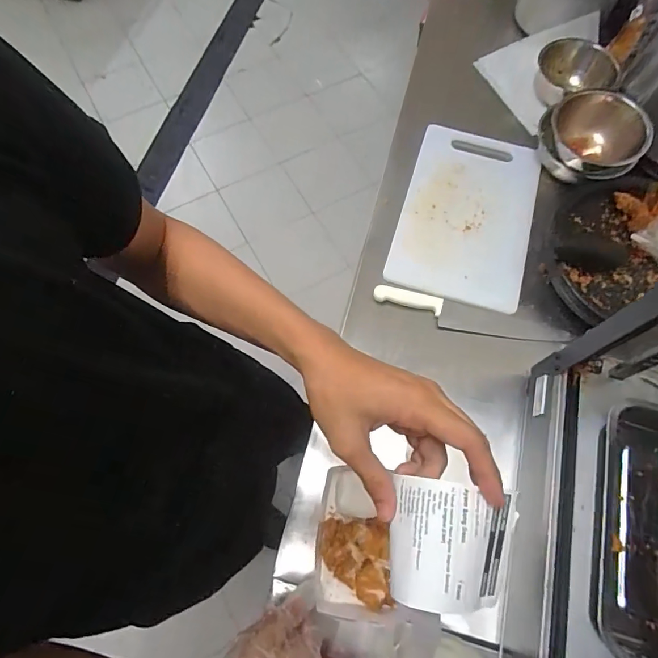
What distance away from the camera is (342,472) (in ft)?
2.099

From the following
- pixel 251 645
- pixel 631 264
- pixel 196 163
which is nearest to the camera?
pixel 251 645

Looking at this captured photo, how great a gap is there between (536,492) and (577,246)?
0.422 m

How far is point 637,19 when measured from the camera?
37.30 inches

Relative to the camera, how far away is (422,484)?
298 millimetres

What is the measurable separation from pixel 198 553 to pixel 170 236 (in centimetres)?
32.9

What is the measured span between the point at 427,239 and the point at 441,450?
0.599 metres

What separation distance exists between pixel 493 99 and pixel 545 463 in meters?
0.875

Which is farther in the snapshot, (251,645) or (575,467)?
(575,467)

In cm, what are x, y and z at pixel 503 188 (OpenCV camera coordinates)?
(35.1, -28.2, 87.6)

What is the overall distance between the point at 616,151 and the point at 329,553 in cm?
89.5

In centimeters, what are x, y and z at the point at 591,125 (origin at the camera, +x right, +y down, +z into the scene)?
(51.7, -40.0, 85.5)

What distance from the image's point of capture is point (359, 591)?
1.941 feet

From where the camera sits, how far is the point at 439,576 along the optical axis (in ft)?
0.908

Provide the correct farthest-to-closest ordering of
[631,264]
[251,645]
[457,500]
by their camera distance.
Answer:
[631,264], [251,645], [457,500]

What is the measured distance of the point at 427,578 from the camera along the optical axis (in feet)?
0.912

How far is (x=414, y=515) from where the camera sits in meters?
0.294

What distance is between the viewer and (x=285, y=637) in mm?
467

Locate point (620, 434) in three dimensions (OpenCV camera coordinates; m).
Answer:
(0.389, 0.140, 0.580)

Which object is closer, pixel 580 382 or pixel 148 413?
pixel 148 413

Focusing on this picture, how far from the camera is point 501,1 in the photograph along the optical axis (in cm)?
112.3

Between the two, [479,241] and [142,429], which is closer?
[142,429]

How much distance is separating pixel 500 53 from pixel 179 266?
1.014 meters
